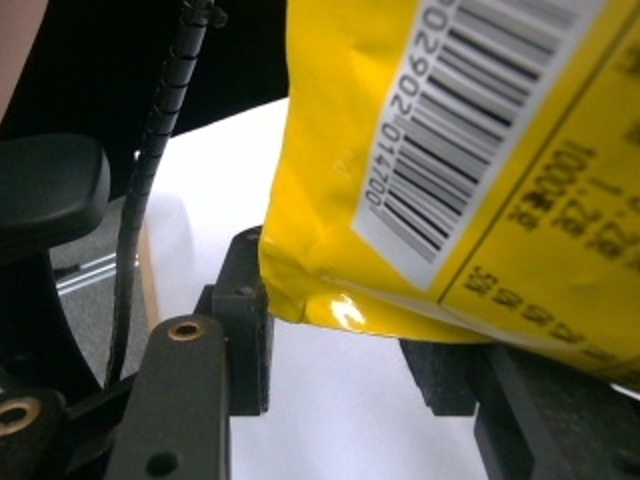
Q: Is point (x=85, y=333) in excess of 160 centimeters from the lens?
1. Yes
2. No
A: 2
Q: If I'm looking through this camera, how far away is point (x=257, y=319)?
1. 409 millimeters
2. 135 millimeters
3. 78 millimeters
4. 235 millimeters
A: 3
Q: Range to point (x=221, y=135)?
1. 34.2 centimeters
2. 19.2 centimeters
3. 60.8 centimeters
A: 1
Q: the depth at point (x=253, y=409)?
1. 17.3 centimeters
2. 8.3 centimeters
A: 2
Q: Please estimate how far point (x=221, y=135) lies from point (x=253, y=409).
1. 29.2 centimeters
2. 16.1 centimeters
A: 1
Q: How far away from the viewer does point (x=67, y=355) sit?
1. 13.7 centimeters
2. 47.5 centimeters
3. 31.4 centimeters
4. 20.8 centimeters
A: 3
